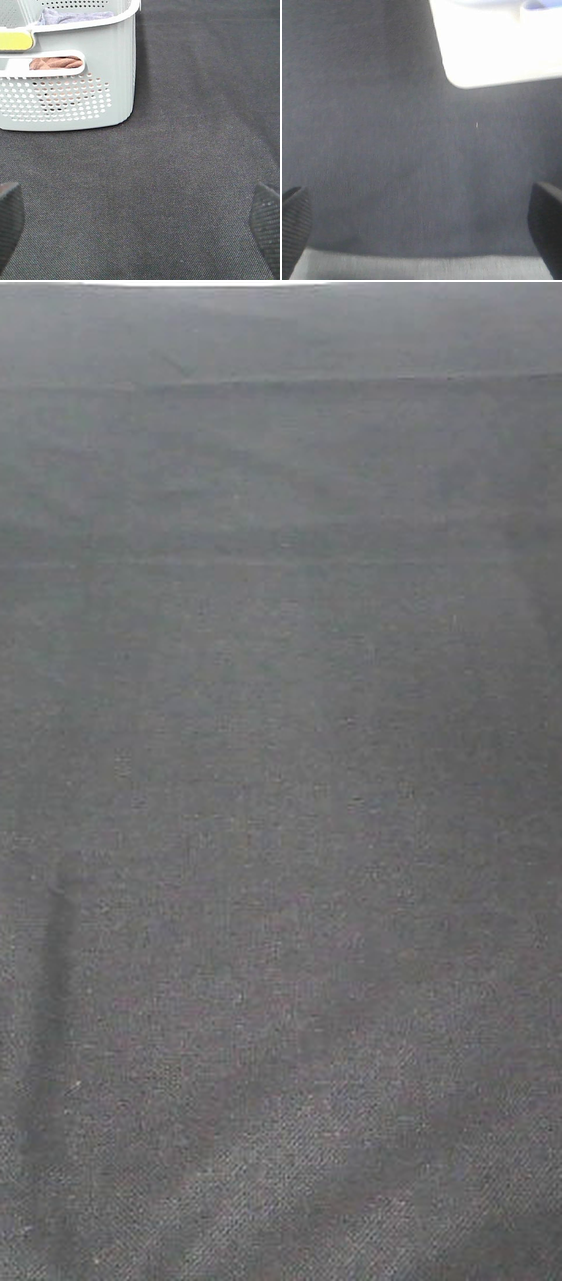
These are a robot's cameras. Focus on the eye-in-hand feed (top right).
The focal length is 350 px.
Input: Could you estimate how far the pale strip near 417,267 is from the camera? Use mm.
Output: It's roughly 358 mm from the lens.
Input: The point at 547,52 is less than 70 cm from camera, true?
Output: yes
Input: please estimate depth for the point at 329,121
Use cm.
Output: Depth: 41.4 cm.
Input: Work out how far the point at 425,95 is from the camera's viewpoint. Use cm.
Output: 41.8 cm or so.
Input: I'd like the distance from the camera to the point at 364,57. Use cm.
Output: Looks like 43.7 cm.
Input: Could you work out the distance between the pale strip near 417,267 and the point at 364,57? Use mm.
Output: Around 251 mm.
